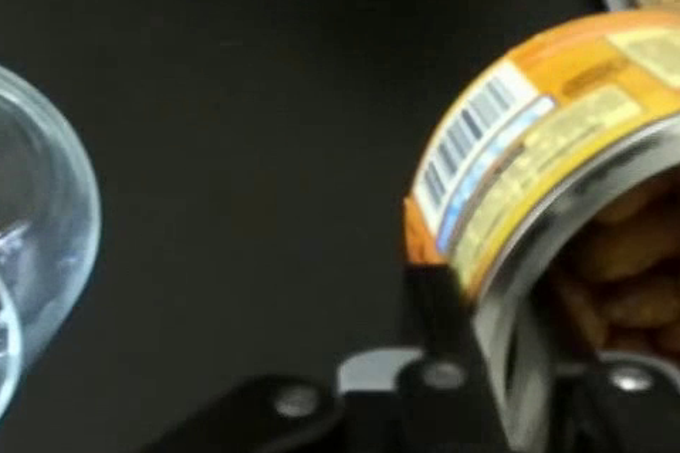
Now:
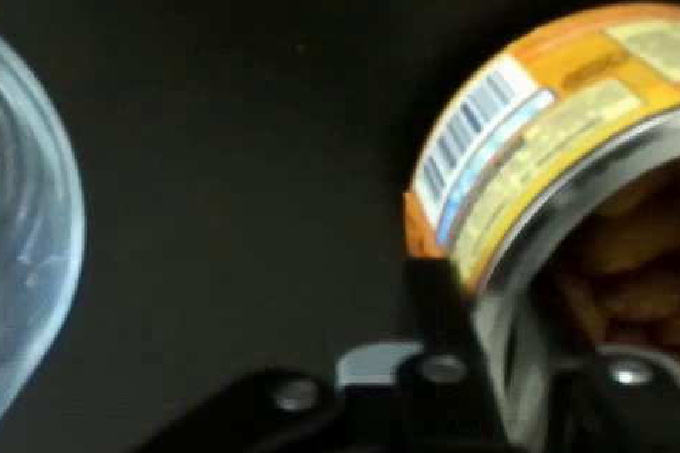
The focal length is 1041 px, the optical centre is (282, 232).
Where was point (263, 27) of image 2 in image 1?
[223, 97]
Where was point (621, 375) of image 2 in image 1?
on the gripper
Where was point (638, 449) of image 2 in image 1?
on the gripper
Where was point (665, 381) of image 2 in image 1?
on the gripper
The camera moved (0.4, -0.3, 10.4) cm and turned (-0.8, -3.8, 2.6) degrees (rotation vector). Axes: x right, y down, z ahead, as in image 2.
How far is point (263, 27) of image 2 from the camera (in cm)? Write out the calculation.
Match in image 1: (223, 97)
Lens distortion: small
Without the rotation = (223, 97) rotated by (0.8, 3.8, -2.6) degrees = (286, 84)
Parallax in y = 84 - 27 = 57 px
Pixels from centre = 84 - 232 = -148 px
Depth = (focal length × move down - pixels from centre × move ahead) / parallax = (1041 × (-0.3) - (-148) × 10.4) / 57 = (-312.3 - (-1539.2)) / 57 = 1226.9 / 57 = 21.5 cm
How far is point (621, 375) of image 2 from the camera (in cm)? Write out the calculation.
Match in image 1: it moves with the camera, so can't triangulate
Depth by eye ≈ 13.5 cm
